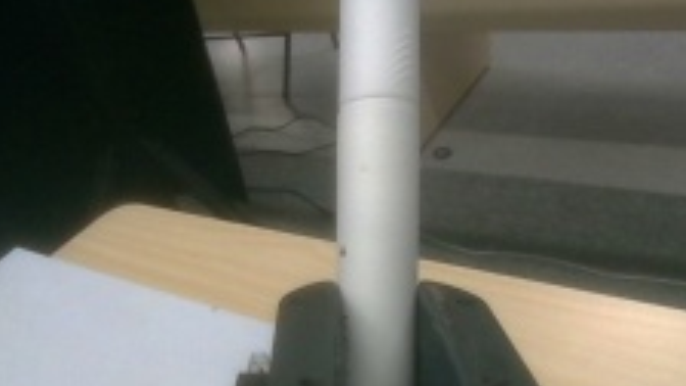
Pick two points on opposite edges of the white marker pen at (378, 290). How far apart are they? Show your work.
Physical size ≈ 1.0 cm
Edge pixels: (340, 290), (413, 291)
Size in pixels = √((413 − 340)² + (291 − 290)²) = 73 px
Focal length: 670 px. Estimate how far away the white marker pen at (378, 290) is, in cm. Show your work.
Distance = focal length × physical size ÷ size in pixels = 670 × 1.0 ÷ 73 = 9.2 cm
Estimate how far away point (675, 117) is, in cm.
171.5
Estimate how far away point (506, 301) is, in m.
0.376
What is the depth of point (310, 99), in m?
2.175
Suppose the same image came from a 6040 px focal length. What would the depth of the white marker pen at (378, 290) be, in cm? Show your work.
Distance = focal length × physical size ÷ size in pixels = 6040 × 1.0 ÷ 73 = 82.7 cm
